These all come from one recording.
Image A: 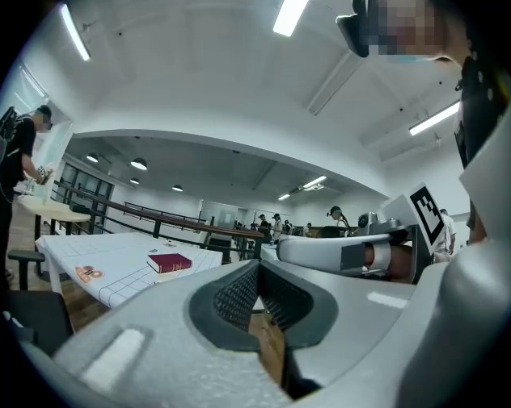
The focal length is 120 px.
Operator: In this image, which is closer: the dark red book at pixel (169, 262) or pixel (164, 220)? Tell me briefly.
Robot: I'd say the dark red book at pixel (169, 262).
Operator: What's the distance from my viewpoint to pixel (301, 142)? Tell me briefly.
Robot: Maybe 178 cm.
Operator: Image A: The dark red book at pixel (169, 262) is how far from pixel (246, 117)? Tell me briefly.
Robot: Estimated: 201 cm.
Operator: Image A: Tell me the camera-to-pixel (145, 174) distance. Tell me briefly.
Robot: Estimated at 446 cm.
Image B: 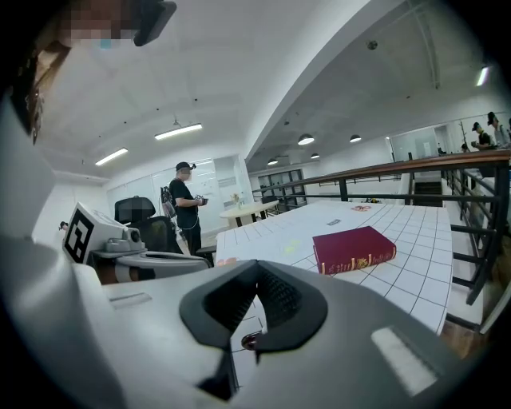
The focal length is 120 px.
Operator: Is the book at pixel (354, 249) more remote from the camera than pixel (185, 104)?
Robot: no
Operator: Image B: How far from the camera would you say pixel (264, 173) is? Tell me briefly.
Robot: Around 569 cm.
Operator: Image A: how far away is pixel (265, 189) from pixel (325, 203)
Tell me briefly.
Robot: roughly 259 cm
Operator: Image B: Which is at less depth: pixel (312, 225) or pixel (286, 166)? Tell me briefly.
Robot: Closer: pixel (312, 225)
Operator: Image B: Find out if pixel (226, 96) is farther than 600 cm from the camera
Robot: no
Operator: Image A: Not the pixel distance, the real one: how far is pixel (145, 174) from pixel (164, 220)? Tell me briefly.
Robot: Best guess: 541 cm.
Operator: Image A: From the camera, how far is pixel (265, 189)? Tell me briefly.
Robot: Close to 530 cm.
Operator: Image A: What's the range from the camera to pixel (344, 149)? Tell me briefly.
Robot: The camera is 201 cm from pixel (344, 149).
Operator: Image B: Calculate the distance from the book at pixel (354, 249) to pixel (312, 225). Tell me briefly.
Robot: Just about 34 cm.
